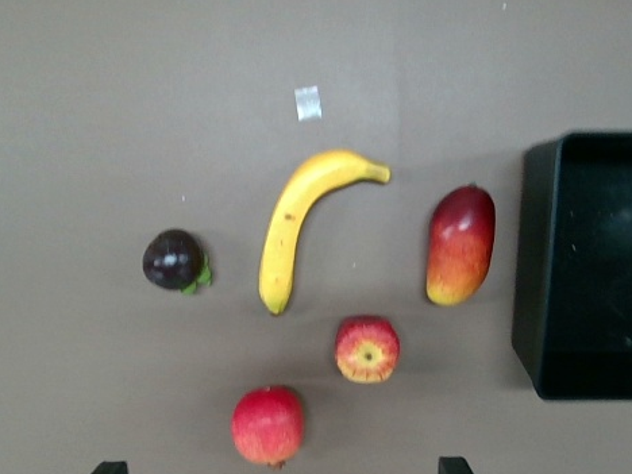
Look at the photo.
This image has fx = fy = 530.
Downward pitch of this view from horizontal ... 84 deg
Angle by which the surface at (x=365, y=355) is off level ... 8 deg
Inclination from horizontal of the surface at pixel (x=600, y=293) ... 0 deg
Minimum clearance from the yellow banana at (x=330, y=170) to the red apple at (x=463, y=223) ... 5.3 cm
